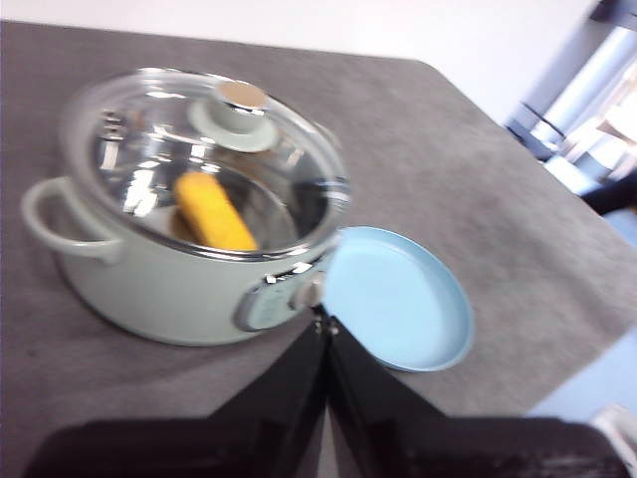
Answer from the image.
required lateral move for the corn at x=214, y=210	left
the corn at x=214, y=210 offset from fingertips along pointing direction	0.284 m
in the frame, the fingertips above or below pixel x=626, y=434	above
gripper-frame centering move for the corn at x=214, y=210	left: 0.102 m, then down: 0.049 m
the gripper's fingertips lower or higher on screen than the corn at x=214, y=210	lower
